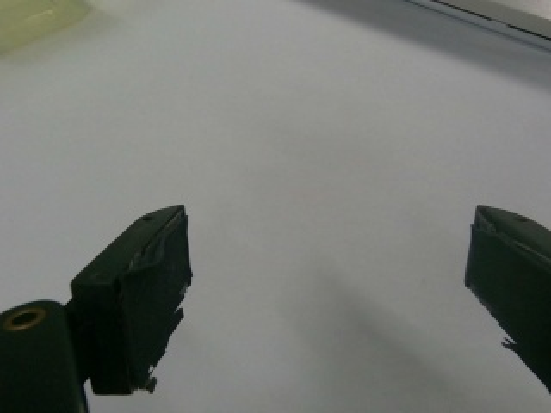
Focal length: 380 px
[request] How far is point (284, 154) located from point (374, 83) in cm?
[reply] 7 cm.
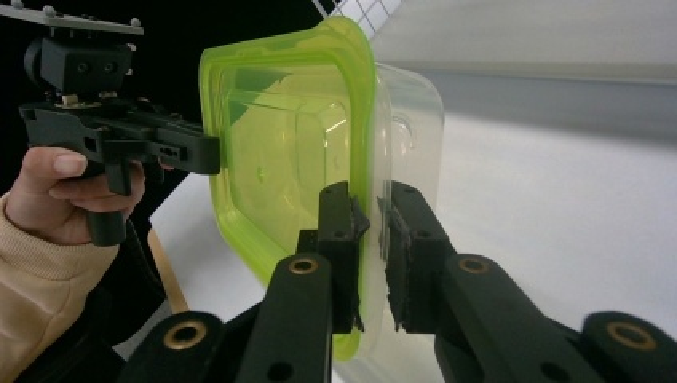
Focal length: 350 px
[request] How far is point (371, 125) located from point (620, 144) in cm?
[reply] 16 cm.
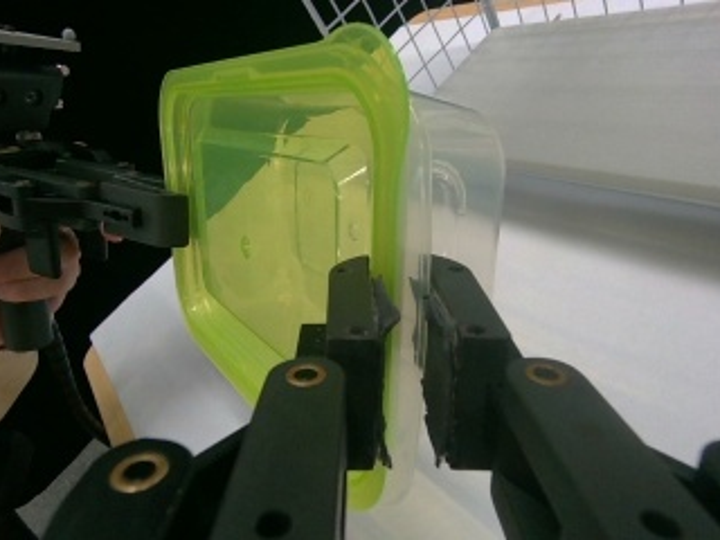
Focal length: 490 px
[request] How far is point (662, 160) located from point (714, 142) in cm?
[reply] 2 cm.
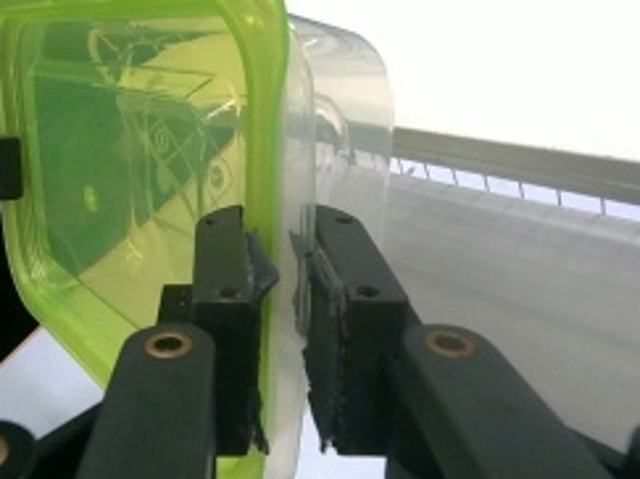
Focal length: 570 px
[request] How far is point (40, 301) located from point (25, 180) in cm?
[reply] 5 cm.
